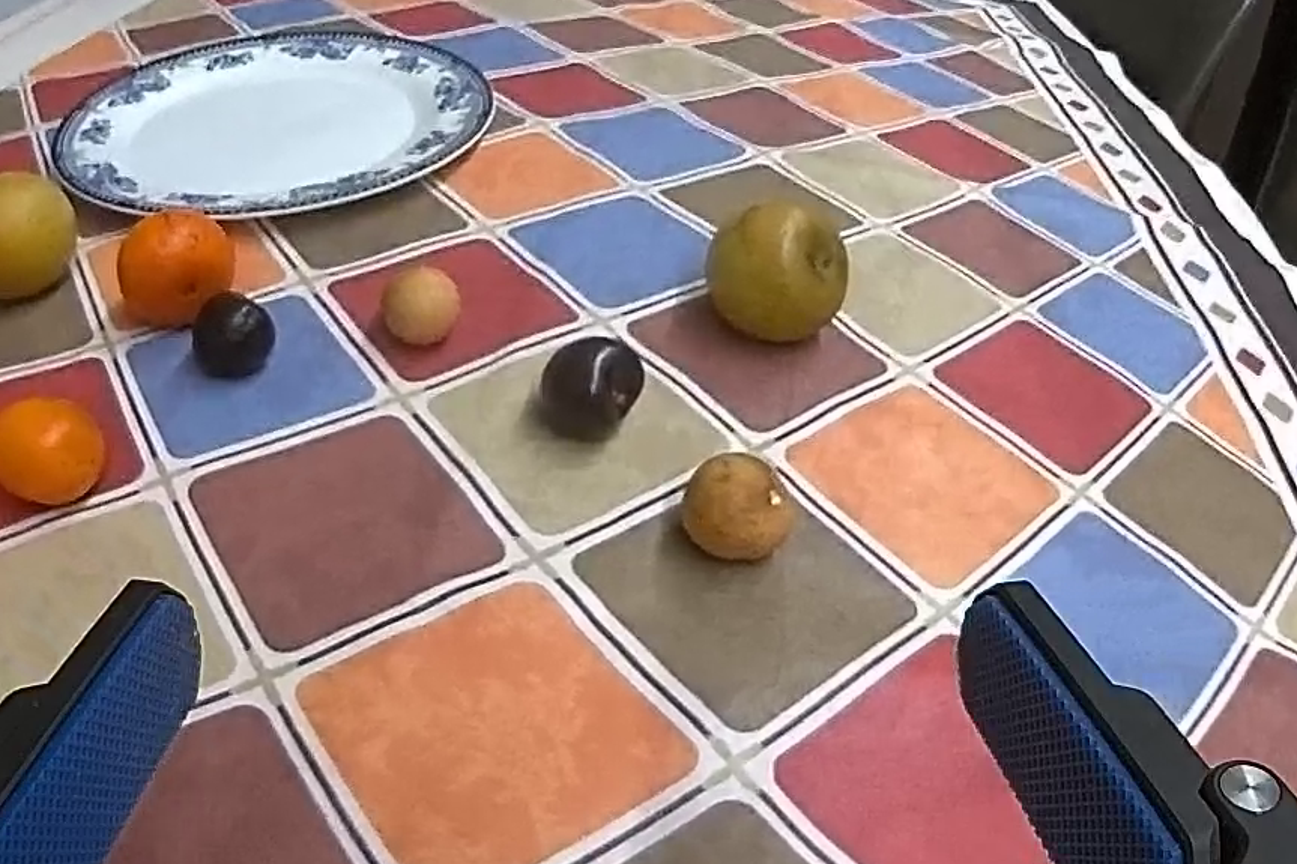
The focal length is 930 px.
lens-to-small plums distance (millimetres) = 260
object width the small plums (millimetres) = 28
